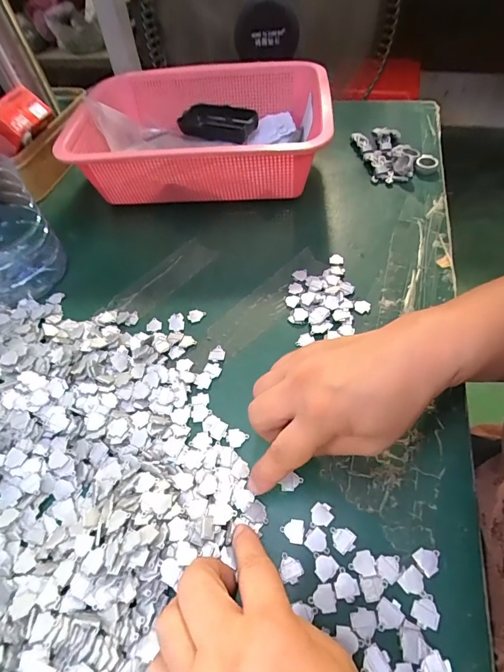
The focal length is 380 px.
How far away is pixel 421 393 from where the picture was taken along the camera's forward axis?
21.4 cm

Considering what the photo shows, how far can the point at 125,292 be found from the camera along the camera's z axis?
0.390m

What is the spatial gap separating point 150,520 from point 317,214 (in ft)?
1.157

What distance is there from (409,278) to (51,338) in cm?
34.0

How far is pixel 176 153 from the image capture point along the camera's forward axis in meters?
0.384

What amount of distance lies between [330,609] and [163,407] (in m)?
0.172

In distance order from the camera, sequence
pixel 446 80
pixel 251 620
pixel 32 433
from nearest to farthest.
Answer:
1. pixel 251 620
2. pixel 32 433
3. pixel 446 80

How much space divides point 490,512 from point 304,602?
0.118m

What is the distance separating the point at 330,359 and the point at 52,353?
227mm

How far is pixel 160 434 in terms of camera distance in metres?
0.283

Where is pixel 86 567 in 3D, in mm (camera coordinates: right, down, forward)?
(-98, 137, 226)

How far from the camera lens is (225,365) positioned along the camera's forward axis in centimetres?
32.6

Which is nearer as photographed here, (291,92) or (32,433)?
(32,433)

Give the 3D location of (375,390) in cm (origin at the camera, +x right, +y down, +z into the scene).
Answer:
(6.8, 3.0, 21.0)

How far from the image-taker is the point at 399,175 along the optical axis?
461 mm

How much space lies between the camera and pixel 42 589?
0.226 metres

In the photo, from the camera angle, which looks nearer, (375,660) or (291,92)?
(375,660)

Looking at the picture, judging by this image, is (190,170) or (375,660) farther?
(190,170)

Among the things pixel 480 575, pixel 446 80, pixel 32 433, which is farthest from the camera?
pixel 446 80

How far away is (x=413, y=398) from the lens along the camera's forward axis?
213 millimetres

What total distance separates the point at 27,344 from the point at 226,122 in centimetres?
38.5

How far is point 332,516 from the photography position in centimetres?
24.9

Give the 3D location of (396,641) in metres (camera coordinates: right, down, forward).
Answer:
(0.079, 0.167, 0.209)
